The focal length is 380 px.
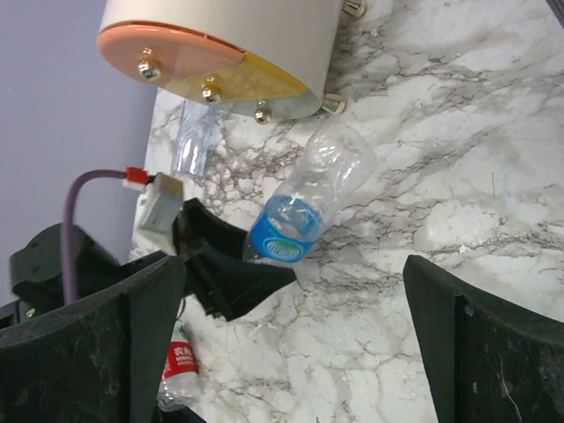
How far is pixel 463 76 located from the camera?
366 mm

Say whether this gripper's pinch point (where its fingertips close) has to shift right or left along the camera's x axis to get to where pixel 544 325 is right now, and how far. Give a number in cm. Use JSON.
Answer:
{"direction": "right", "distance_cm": 5.1}

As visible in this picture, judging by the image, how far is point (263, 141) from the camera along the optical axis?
1.916 ft

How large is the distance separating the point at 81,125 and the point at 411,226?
741 mm

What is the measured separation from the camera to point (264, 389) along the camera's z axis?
50.5 cm

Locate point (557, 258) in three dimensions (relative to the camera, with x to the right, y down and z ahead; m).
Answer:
(0.220, 0.038, 0.287)

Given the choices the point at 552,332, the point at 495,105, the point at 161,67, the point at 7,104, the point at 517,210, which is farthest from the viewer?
the point at 7,104

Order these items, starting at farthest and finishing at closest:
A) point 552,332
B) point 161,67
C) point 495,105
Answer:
point 161,67
point 495,105
point 552,332

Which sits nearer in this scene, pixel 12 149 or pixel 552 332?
pixel 552 332

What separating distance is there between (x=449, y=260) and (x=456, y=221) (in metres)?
0.037

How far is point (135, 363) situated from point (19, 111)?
83.5 centimetres

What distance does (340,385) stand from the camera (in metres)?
0.420

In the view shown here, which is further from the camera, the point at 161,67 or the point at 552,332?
the point at 161,67

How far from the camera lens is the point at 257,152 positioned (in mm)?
587

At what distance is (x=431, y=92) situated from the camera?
390mm

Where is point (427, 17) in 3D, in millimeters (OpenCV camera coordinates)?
(160, -212, 405)

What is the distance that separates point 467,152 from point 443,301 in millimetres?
294

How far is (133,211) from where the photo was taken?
0.910 m

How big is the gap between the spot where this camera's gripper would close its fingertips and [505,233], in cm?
25.5

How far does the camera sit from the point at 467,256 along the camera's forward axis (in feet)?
1.112

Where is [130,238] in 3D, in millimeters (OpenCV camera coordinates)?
(-348, 63, 909)

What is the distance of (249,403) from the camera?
52.2cm

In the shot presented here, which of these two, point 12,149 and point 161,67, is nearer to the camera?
point 161,67

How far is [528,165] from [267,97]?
27.1cm

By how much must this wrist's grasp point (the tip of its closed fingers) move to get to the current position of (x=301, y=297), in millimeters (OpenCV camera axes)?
(22, 89, 331)

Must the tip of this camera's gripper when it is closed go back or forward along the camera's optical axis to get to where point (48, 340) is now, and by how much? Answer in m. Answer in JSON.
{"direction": "back", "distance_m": 0.074}

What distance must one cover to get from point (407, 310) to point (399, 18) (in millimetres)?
328
